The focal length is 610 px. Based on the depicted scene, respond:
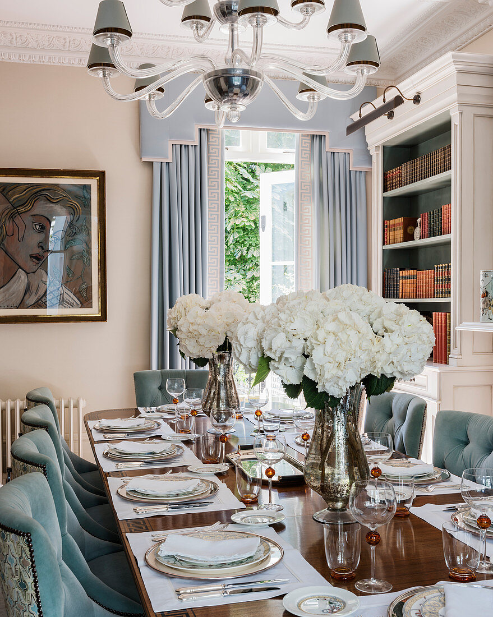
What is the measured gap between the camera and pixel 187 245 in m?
4.30

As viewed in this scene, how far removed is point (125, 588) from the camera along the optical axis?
1701mm

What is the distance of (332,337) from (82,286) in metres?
3.10

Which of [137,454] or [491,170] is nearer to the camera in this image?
[137,454]

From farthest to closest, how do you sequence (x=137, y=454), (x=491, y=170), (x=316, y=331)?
(x=491, y=170) > (x=137, y=454) > (x=316, y=331)

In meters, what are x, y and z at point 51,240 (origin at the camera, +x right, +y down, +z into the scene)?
(-1.31, -0.46, 4.08)

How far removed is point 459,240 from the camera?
3428 millimetres

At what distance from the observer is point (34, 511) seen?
51.2 inches

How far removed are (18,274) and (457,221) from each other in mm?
2792

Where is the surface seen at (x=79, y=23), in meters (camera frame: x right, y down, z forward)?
(-1.06, -1.81, 3.85)

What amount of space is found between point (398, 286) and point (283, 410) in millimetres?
1743

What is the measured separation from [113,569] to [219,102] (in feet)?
5.45

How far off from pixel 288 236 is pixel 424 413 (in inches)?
105

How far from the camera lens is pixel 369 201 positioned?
186 inches

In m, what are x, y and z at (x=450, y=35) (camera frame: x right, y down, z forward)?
(1.30, -1.75, 3.88)

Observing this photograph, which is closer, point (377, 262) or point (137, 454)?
point (137, 454)

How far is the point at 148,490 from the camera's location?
1.65 metres

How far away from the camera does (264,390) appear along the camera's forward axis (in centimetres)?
231

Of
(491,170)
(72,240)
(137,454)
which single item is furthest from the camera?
(72,240)

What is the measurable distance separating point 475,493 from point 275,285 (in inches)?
143

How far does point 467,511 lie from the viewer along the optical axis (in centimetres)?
135

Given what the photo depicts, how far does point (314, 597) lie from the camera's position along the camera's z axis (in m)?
1.06

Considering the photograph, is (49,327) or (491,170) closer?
(491,170)
